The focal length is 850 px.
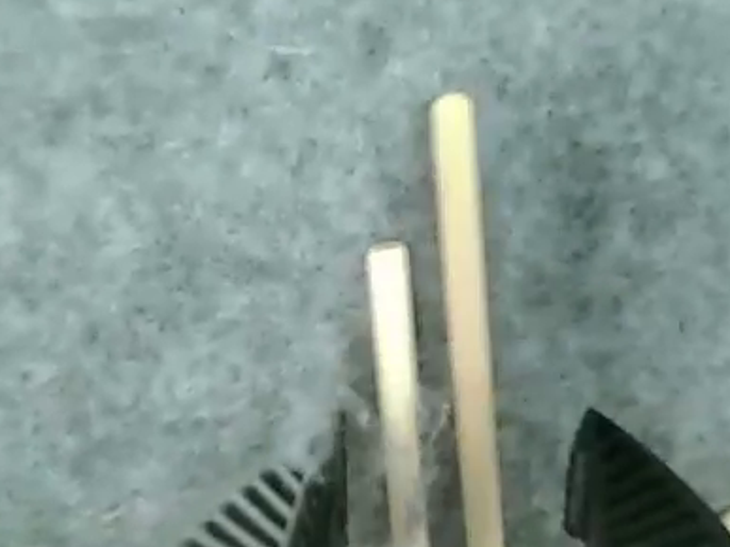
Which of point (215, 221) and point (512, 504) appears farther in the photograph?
point (512, 504)

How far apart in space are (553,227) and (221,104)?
0.05 meters

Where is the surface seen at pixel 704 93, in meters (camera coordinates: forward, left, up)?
(0.121, -0.048, 0.026)

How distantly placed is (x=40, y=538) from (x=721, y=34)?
120 mm

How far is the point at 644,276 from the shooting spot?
12.8cm

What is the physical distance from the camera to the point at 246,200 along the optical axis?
115mm

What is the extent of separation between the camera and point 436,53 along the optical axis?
0.371 feet

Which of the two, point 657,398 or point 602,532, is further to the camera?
point 657,398

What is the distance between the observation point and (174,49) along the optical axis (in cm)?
10.8

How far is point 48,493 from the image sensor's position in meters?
0.12

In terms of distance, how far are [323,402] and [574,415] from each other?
0.133 ft

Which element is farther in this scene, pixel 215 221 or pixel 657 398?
pixel 657 398

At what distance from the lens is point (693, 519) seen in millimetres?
100

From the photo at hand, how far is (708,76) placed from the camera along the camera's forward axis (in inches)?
4.74

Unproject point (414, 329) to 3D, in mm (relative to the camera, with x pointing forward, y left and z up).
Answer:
(124, -7, -8)

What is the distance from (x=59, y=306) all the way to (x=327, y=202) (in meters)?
0.04

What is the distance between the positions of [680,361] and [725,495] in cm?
2.9

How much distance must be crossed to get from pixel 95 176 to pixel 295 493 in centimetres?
4.8

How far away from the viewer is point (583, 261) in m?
0.13

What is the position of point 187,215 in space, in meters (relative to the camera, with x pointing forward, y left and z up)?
(0.114, 0.023, 0.008)

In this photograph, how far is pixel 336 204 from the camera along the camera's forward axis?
0.383ft
